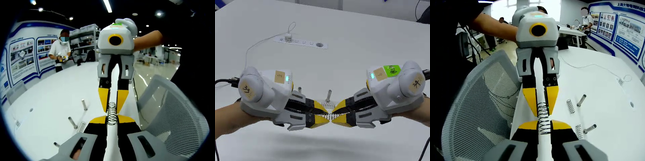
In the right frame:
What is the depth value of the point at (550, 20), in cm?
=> 10.1 cm
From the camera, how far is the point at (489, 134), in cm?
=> 17.9 cm
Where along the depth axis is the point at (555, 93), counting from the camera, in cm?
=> 13.3 cm
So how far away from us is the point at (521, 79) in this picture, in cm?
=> 14.4 cm
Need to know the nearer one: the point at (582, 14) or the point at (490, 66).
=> the point at (490, 66)
